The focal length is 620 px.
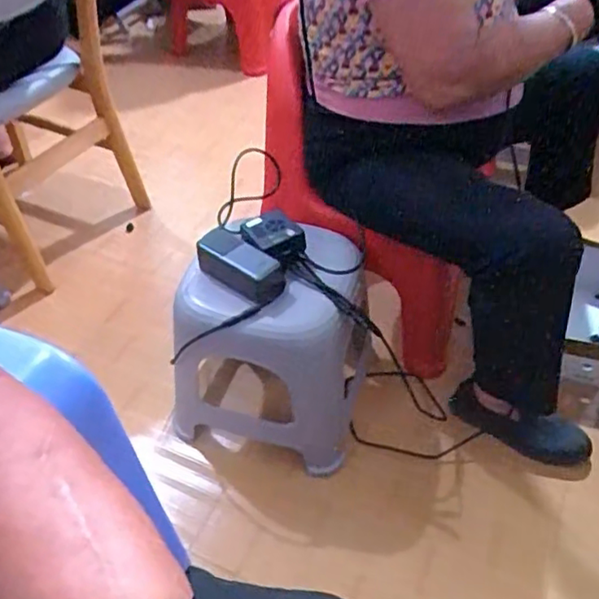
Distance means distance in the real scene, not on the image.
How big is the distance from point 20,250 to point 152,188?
54.9 cm

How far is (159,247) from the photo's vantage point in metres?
1.729

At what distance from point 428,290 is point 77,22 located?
3.455 ft

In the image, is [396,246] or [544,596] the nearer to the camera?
[544,596]

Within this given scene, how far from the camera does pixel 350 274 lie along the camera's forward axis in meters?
0.971

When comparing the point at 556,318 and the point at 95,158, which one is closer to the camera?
the point at 556,318

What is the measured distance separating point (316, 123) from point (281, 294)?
1.186 feet

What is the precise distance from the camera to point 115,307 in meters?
1.510

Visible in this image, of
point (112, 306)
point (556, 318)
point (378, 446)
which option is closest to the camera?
point (556, 318)

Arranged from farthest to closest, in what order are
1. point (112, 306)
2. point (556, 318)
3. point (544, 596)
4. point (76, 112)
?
point (76, 112)
point (112, 306)
point (556, 318)
point (544, 596)

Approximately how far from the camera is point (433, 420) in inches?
44.02

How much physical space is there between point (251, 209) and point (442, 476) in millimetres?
587

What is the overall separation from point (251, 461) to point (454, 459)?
35.5 cm

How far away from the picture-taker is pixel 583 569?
3.043 ft

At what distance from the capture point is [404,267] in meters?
1.113

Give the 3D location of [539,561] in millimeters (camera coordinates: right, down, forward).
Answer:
(366, 399, 940)

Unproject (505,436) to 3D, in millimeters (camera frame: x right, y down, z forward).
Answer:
(364, 242, 1088)

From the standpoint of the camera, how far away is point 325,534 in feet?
3.325

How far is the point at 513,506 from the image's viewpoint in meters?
1.011

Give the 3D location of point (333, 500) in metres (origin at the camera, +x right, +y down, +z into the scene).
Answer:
(0.057, 0.340, 1.046)

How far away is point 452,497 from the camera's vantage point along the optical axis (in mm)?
1030

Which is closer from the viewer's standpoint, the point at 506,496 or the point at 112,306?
the point at 506,496

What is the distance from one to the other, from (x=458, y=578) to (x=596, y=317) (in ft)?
2.109
